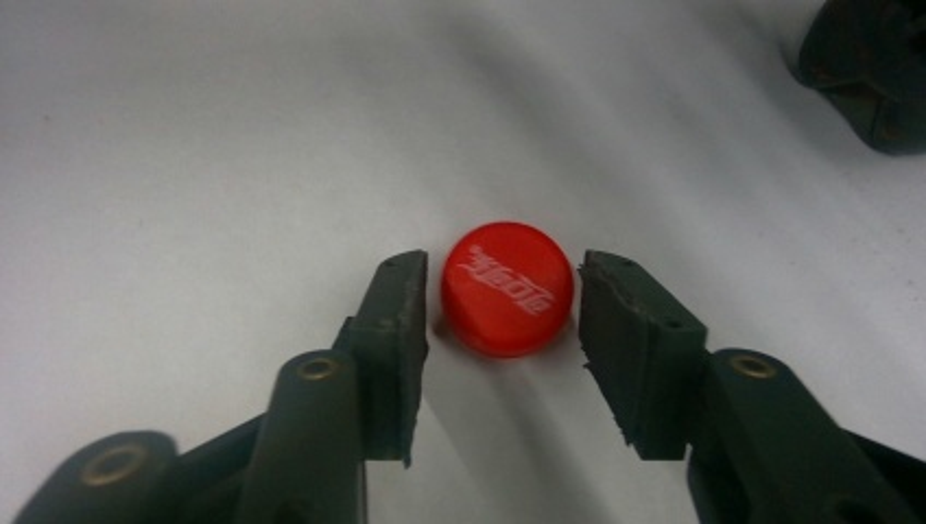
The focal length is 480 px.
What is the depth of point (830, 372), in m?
0.107
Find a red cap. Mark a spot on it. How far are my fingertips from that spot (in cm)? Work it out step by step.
Where the fingertips would meet: pixel (499, 289), depth ≈ 11.2 cm
Red cap: pixel (505, 282), depth ≈ 9.0 cm
Forward = object depth − fingertip depth = 9.0 − 11.2 = -2.2 cm
Right of the fingertips ≈ -0.1 cm
Down from the fingertips ≈ -0.3 cm
Total distance = √(forward² + right² + down²) = √((-2.2)² + (-0.1)² + (-0.3)²) = 2.2 cm
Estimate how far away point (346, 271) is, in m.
0.115
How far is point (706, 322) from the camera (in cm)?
11.0
